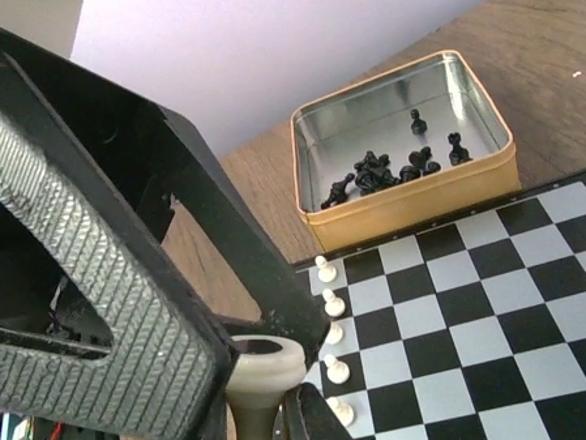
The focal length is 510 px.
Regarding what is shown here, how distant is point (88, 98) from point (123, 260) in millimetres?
71

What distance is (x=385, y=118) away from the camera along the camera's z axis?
578mm

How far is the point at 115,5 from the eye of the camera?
59.7 centimetres

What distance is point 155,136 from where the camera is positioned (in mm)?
134

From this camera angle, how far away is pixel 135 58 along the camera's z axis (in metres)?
0.637

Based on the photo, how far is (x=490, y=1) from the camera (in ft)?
2.232

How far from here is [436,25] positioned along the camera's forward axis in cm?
77.1

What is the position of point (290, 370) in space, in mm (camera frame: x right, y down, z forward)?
(-1, 25, 85)

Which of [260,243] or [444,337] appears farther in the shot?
[444,337]

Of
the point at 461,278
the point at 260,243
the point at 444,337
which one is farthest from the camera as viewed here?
the point at 461,278

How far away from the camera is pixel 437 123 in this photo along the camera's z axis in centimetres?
54.1

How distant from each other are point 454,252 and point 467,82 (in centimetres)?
20.0

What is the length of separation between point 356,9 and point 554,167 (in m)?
0.384

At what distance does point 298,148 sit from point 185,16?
0.248 metres

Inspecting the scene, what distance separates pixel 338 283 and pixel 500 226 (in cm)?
13.2

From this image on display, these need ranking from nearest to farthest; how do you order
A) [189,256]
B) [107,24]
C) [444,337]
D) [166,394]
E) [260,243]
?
[166,394] → [260,243] → [444,337] → [189,256] → [107,24]

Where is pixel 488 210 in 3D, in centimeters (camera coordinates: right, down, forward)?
(15.5, -0.7, 42.1)

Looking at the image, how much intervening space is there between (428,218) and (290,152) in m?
0.231

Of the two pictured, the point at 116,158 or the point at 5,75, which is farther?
the point at 116,158

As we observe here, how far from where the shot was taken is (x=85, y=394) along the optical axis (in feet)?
0.228

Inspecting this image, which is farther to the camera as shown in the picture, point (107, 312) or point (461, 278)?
point (461, 278)

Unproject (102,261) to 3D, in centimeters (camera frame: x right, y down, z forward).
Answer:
(-2.7, 0.6, 6.9)

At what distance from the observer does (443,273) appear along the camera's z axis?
397mm
